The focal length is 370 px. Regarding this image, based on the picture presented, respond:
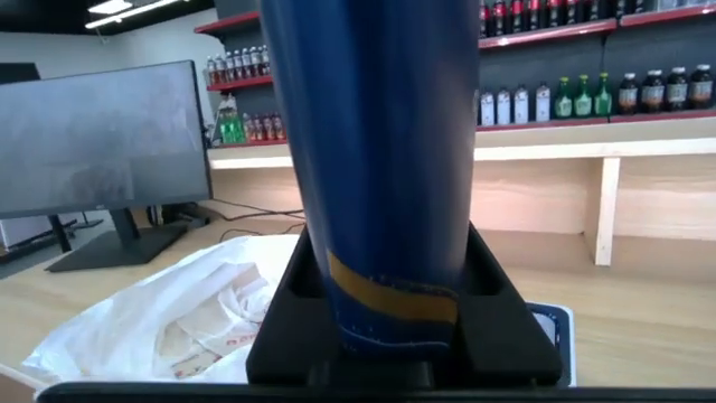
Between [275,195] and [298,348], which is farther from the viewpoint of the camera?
[275,195]

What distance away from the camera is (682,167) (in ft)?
1.628

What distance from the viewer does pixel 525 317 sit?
7.4 cm

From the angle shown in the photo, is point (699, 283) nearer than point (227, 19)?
Yes

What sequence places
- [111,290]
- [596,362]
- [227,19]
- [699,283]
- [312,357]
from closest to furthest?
[312,357], [596,362], [699,283], [111,290], [227,19]

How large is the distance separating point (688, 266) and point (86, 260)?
1.046m

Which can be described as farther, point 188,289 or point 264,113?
point 264,113

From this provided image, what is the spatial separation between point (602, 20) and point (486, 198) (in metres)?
1.507

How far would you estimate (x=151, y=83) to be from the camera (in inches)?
28.00

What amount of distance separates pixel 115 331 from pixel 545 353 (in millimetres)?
493

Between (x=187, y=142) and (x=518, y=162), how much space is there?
0.611 meters

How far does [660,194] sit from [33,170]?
1173 millimetres

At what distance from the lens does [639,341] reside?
0.370 metres

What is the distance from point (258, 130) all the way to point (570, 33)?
1794mm

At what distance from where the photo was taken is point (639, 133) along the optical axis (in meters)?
0.477

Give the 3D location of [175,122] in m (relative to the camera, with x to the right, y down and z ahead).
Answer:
(-0.357, -0.158, 0.714)

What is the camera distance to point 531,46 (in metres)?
1.876

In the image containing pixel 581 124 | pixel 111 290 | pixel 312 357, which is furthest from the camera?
pixel 581 124

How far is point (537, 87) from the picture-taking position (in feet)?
6.407

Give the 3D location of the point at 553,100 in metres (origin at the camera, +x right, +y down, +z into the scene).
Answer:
(1.037, -0.544, 1.920)

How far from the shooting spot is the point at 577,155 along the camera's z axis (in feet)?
1.540

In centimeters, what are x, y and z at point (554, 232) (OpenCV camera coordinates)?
(32.6, 4.8, 60.3)

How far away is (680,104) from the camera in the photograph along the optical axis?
1.678 m
